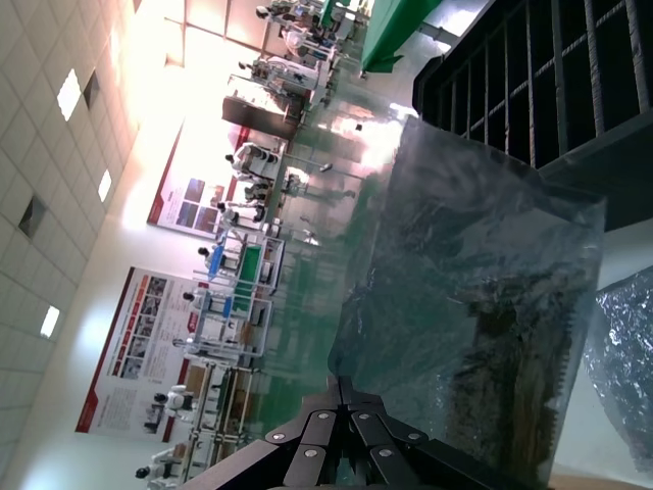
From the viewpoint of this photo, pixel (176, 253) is 279.4 inches away.
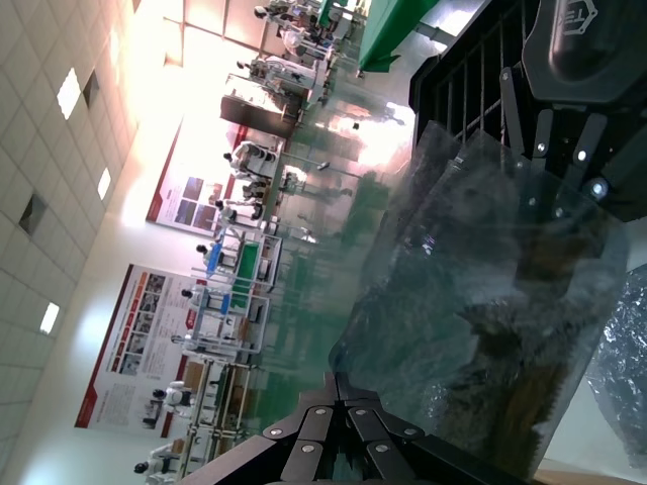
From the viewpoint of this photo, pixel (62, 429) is 236.8 inches away.
